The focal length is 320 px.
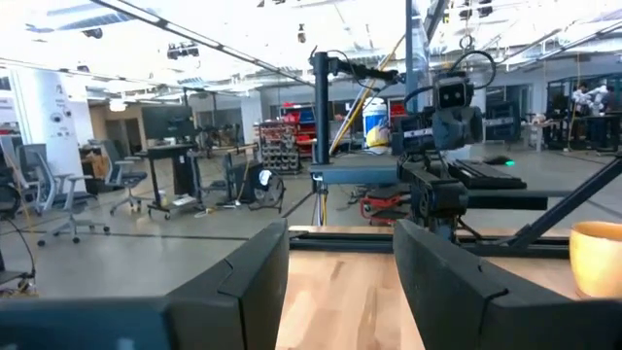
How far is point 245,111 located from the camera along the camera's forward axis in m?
5.13

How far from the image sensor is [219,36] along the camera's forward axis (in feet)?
14.72

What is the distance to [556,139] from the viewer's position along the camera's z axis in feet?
14.95

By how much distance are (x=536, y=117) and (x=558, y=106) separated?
1.042 ft

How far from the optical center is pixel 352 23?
456.0 centimetres

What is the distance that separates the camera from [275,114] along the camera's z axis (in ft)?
16.72

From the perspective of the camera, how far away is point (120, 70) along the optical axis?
4.90m

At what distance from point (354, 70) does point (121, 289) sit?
2.36 metres

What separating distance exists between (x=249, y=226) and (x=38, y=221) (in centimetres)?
302.0

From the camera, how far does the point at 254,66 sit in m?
5.08

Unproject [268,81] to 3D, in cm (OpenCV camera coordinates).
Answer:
(-73.3, -158.4, 511.5)

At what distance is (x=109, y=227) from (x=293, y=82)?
332.8cm

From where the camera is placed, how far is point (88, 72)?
4726 millimetres

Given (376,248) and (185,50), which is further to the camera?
(185,50)

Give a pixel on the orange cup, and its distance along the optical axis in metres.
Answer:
(595, 255), 0.471 metres

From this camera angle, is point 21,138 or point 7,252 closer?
point 7,252

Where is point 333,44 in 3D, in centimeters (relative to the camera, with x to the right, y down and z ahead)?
(31.7, -211.9, 495.2)

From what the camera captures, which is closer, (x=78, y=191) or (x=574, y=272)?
(x=574, y=272)
